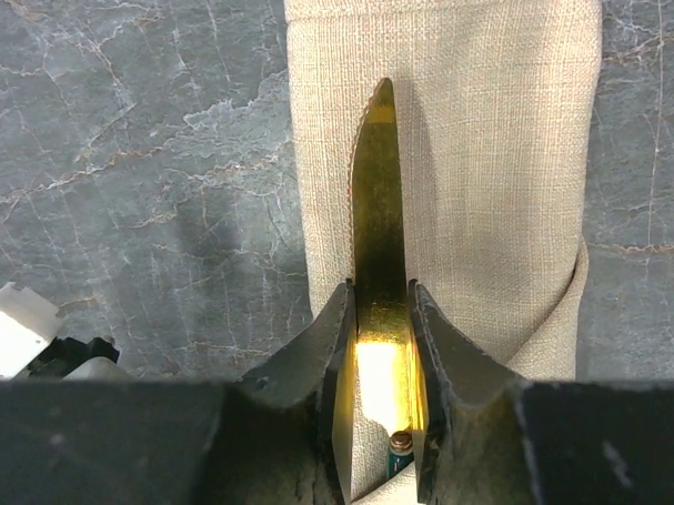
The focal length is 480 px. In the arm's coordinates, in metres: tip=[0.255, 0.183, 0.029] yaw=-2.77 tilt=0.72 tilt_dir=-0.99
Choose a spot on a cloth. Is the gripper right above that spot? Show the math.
Cloth: pixel (481, 39)
Spot straight below the gripper: (384, 294)
Offset right in the image ~ 0.028 m
Offset up in the image ~ 0.074 m
Image right, in the arm's axes = (cos(yaw), sin(yaw)) = (cos(-2.77), sin(-2.77)) = (-0.932, -0.363)
Image up, in the arm's axes = (-sin(yaw), cos(yaw)) = (0.363, -0.932)
Move = offset right * image right + offset up * image up = 0.028 * (-0.932, -0.363) + 0.074 * (0.363, -0.932) = (0.001, -0.079) m
New position = tip + move = (0.255, 0.183) + (0.001, -0.079) = (0.256, 0.104) m
Length of the move = sqrt(0.001**2 + (-0.079)**2) = 0.079 m
Lined up (within 0.02 m)? 0.079 >= 0.02, so no
